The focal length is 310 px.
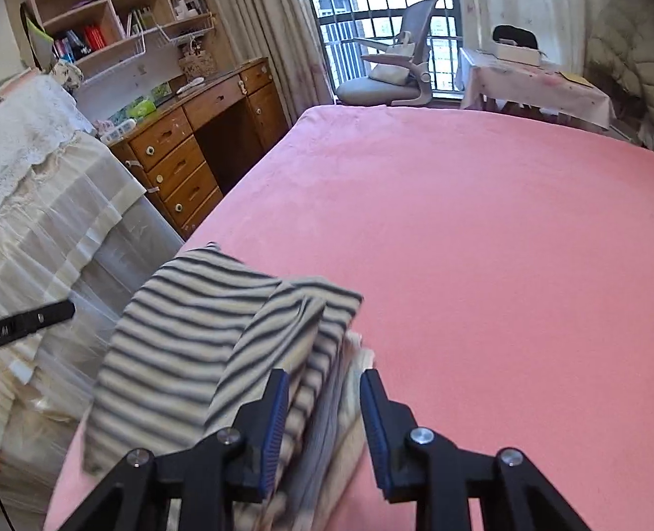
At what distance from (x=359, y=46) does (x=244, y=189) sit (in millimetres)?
1624

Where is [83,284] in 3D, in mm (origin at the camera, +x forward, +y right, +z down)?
(706, -742, 37)

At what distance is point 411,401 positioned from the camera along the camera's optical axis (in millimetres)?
330

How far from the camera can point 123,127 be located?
38.38 inches

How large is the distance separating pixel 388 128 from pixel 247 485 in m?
0.926

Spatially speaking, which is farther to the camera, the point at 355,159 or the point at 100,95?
the point at 100,95

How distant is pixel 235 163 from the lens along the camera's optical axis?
6.029 feet

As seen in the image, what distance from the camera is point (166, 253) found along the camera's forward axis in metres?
1.039

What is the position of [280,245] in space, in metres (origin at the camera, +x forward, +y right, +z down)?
(0.560, -0.086, -0.039)

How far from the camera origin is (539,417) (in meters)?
0.272

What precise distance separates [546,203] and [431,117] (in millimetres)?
495

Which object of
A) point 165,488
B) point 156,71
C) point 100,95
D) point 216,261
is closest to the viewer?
point 165,488

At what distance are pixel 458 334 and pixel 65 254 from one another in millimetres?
996

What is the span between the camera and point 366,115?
93.1 cm

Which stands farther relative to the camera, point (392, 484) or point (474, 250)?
point (474, 250)

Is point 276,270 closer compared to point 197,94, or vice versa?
point 276,270

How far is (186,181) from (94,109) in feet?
2.569

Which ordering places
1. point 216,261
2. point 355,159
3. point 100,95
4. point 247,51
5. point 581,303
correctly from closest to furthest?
point 216,261, point 581,303, point 355,159, point 100,95, point 247,51

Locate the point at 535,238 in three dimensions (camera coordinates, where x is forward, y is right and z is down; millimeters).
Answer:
(457, 377, -59)

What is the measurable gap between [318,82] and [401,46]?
0.655 metres

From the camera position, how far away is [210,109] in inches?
51.10

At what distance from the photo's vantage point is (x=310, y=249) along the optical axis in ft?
1.765

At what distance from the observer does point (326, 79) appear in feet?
5.700
